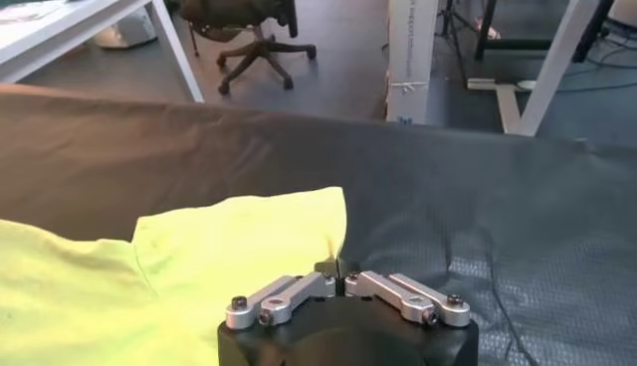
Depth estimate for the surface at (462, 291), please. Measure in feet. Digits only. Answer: 0.7
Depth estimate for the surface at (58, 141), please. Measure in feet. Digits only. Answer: 1.2
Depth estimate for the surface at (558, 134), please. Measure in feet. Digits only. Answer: 4.5
